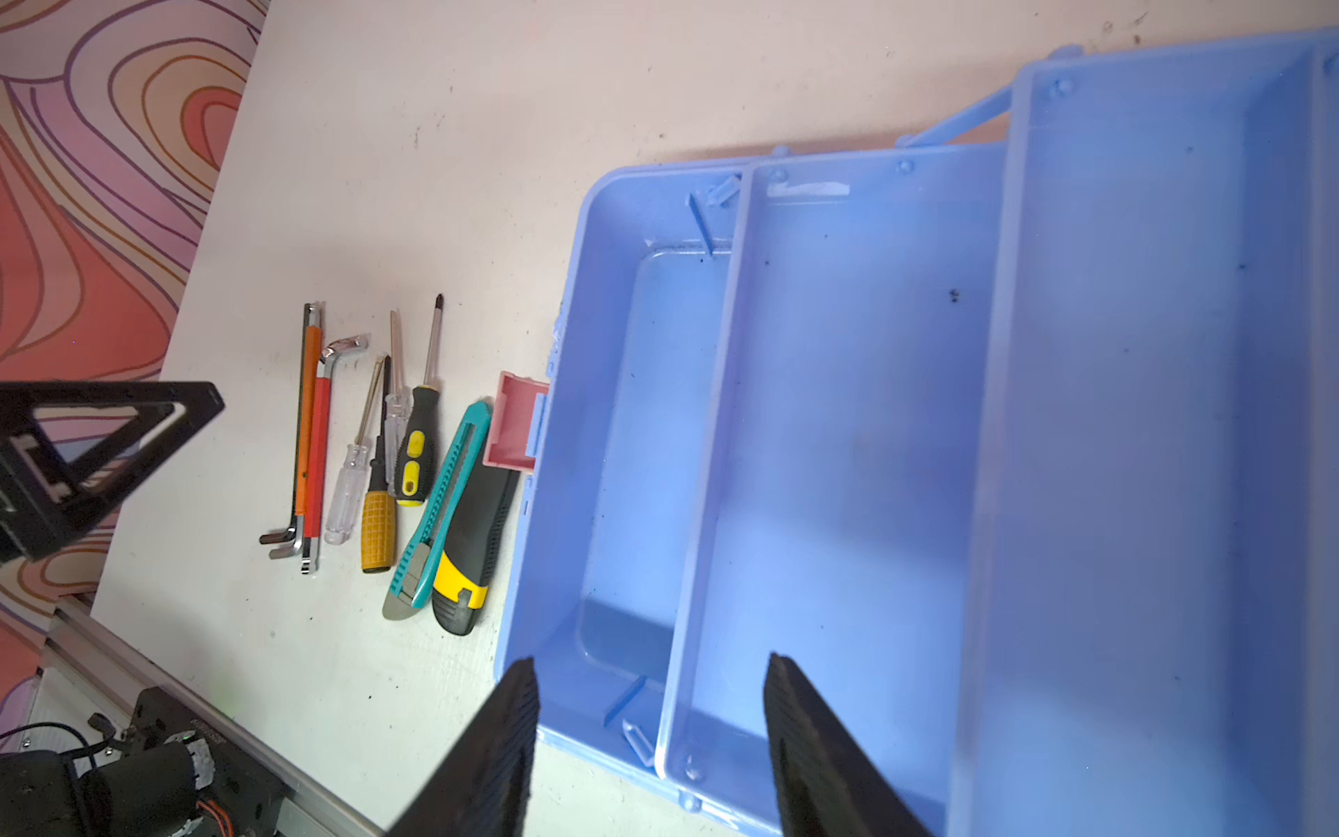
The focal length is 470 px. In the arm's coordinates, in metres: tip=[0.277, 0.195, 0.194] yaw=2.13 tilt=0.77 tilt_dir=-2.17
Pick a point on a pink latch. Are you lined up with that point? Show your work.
Pink latch: pixel (517, 420)
Going straight down, the gripper lands at: (732, 604)
Offset right in the picture ≈ -0.116 m
Offset up in the picture ≈ 0.083 m
Picture right, in the arm's axes = (cos(yaw), sin(yaw)) = (cos(2.13), sin(2.13)) = (-0.531, 0.848)
Picture up, in the arm's axes = (-sin(yaw), cos(yaw)) = (-0.848, -0.531)
Move = offset right * picture right + offset up * picture up = -0.116 * (-0.531, 0.848) + 0.083 * (-0.848, -0.531) = (-0.009, -0.142) m
Target = tip + move = (0.277, 0.195) + (-0.009, -0.142) = (0.268, 0.053) m
Distance to move = sqrt((-0.009)^2 + (-0.142)^2) = 0.142 m
Lined up (within 0.02 m)? 0.142 >= 0.02, so no
